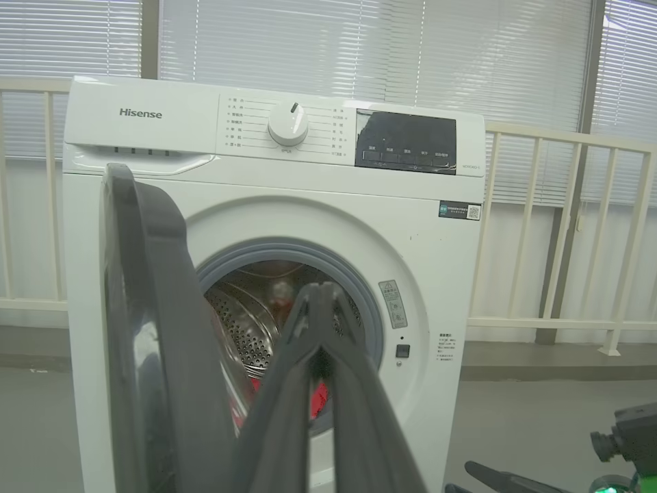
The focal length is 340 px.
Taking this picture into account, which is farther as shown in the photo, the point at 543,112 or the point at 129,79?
the point at 543,112

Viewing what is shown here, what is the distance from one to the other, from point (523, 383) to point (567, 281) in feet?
1.427

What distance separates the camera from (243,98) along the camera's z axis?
43.1cm

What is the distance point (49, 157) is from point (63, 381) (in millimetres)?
750

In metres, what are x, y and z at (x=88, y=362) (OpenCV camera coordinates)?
(-0.333, 0.162, 0.446)

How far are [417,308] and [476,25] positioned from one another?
1.113 meters

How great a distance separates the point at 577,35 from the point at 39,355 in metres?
2.166

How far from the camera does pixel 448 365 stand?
0.507 meters

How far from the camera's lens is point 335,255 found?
0.477m

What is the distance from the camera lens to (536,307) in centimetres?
136.0

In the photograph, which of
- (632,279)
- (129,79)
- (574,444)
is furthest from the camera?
(632,279)

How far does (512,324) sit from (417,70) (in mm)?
1035

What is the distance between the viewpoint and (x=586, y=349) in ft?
4.554

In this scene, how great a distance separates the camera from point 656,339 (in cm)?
135.4

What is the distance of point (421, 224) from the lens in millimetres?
470

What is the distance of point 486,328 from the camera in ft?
4.717

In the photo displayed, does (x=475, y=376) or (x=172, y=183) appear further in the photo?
(x=475, y=376)

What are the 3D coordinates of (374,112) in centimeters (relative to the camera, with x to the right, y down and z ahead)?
(6.5, -18.6, 45.6)

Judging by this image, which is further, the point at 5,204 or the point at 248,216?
the point at 5,204

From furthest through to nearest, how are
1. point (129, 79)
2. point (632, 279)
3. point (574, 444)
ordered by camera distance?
point (632, 279), point (574, 444), point (129, 79)

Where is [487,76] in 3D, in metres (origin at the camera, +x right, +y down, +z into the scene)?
(0.559, -0.597, 1.145)

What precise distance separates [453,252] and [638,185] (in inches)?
49.02

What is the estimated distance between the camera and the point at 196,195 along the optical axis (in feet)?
1.398
